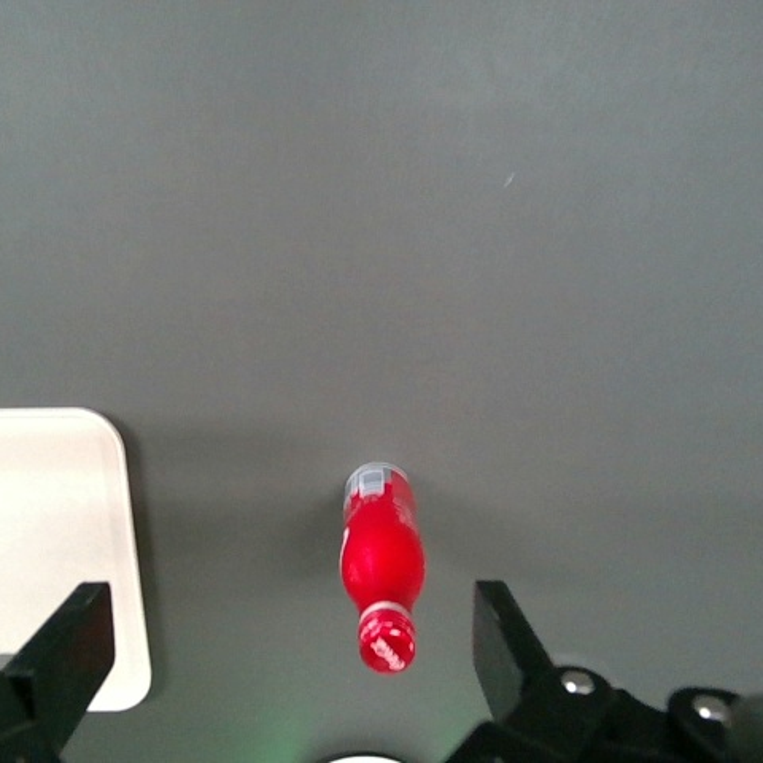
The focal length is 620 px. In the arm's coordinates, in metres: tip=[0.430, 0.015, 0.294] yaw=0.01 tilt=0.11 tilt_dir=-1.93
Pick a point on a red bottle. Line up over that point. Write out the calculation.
Red bottle: pixel (383, 552)
Spot straight below the gripper: (328, 361)
Offset right in the image ~ 0.034 m
Offset up in the image ~ -0.087 m
Image right, in the arm's axes = (cos(yaw), sin(yaw)) = (cos(0.01), sin(0.01)) = (1.000, 0.010)
Image up, in the arm's axes = (-sin(yaw), cos(yaw)) = (-0.010, 1.000)
Move = offset right * image right + offset up * image up = 0.034 * (1.000, 0.010) + (-0.087) * (-0.010, 1.000) = (0.035, -0.087) m
Target = tip + move = (0.430, 0.015) + (0.035, -0.087) = (0.465, -0.072) m
Distance to move = sqrt(0.035**2 + (-0.087)**2) = 0.094 m
Already lined up (within 0.02 m)? 0.094 >= 0.02, so no
